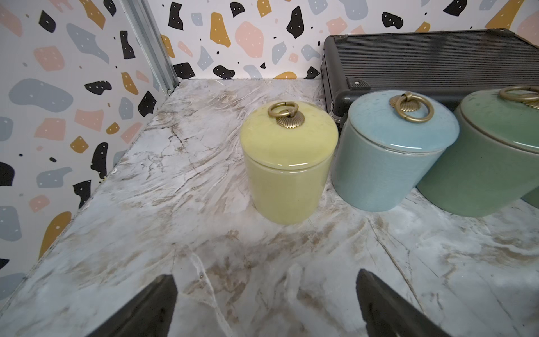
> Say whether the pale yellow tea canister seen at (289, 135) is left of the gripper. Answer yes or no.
no
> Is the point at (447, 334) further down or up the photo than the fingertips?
down
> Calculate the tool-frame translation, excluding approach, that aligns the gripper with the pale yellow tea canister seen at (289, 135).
17 millimetres right; 49 millimetres up
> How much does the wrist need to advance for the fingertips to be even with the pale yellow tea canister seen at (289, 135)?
around 77 millimetres
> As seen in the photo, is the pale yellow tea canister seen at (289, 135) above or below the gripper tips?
above
